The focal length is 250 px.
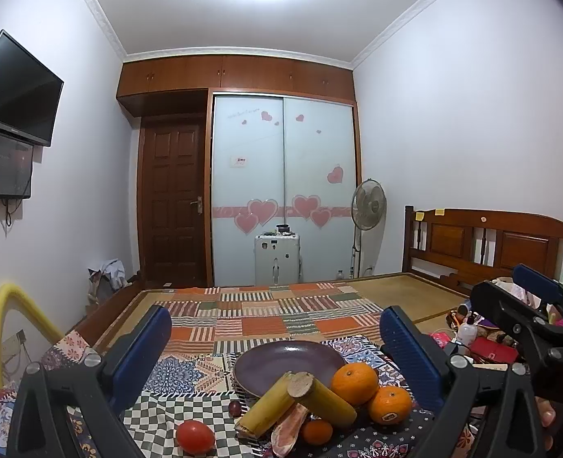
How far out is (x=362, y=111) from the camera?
2355 millimetres

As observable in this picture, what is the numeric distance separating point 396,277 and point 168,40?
2971 mm

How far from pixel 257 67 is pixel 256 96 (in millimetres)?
342

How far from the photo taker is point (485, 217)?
3.469 feet

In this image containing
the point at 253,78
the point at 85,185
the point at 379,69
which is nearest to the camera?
the point at 85,185

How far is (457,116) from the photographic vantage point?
1188mm

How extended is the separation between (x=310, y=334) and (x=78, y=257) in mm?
1747

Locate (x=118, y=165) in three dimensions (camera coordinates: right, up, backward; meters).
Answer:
(-1.750, 0.695, -2.227)

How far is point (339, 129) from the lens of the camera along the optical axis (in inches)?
96.53

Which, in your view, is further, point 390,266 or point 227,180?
point 227,180

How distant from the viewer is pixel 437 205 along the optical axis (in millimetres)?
1479

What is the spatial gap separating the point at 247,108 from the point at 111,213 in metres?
1.716

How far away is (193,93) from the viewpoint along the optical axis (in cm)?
216.5

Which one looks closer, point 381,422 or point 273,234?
point 381,422

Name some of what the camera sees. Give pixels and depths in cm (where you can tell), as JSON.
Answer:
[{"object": "dark grape", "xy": [234, 408], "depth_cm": 28.9}, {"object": "wooden headboard", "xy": [524, 251]}, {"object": "red tomato", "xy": [194, 436], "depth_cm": 20.1}, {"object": "purple plate", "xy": [287, 360], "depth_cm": 43.3}, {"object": "patchwork cover", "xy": [276, 320], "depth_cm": 105.1}, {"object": "fan", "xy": [370, 205], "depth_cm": 198.6}]

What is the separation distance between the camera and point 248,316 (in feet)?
3.582

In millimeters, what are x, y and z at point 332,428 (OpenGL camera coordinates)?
(65, -243, -232)

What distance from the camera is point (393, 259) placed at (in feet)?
6.556
